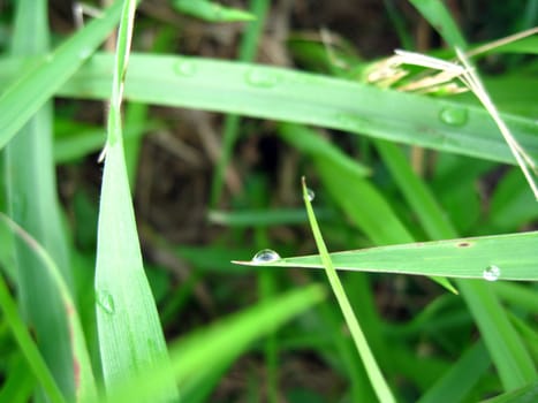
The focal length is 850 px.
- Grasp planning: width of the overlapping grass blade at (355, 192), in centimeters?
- 0.5 cm
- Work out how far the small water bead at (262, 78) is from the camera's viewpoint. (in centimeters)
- 10.2 cm
